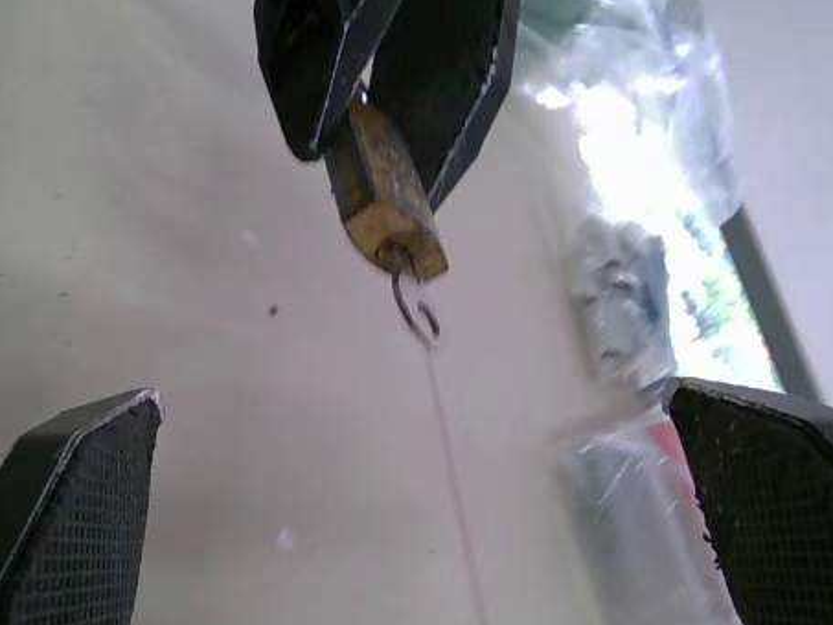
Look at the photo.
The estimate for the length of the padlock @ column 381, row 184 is 1.1 inches.
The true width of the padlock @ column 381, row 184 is 0.5 inches.
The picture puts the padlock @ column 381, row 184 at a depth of 4.3 inches.
